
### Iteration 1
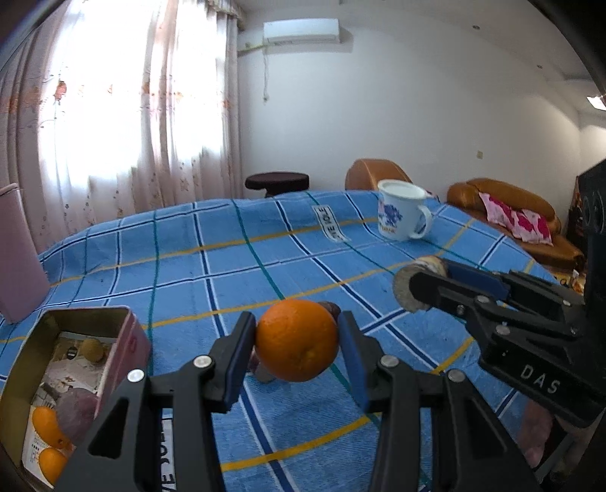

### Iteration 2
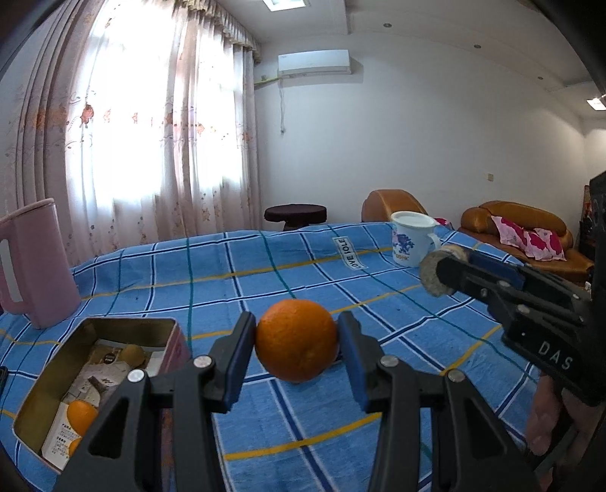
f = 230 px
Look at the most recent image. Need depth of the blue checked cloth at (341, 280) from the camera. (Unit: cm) 38.8
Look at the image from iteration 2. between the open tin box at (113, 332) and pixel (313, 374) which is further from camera open tin box at (113, 332)
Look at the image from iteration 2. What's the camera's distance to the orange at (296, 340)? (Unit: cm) 10.3
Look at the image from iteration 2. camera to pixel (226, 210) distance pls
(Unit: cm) 204.6
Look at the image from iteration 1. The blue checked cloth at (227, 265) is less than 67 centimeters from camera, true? yes
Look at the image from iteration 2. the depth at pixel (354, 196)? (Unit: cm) 242.2
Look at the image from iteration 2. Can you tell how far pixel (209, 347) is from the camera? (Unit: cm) 23.6
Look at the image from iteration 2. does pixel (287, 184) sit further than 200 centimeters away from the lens yes
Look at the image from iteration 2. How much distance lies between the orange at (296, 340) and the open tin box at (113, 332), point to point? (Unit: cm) 25.3
